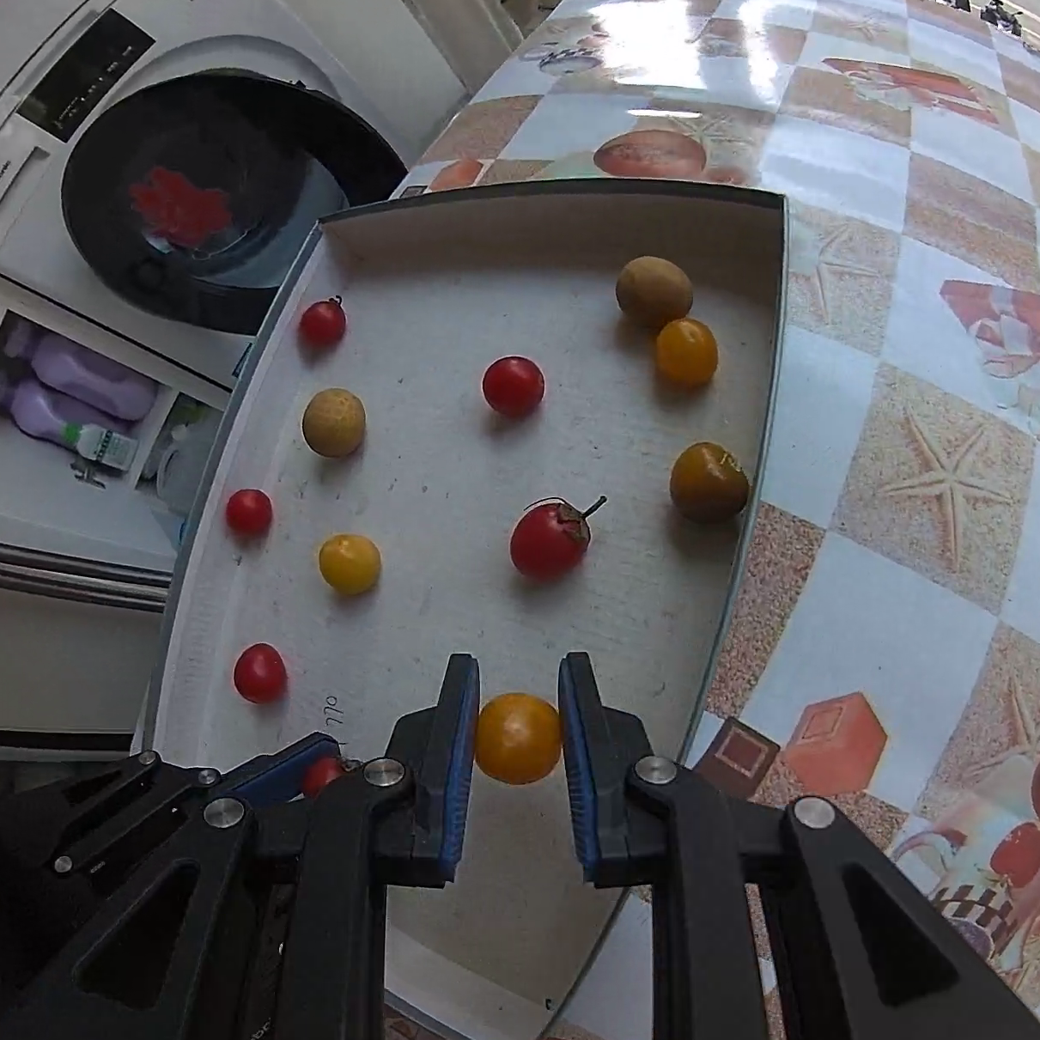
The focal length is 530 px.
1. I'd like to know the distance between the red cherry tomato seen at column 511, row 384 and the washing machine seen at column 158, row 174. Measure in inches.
~22 in
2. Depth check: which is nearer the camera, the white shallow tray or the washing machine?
The nearer one is the white shallow tray.
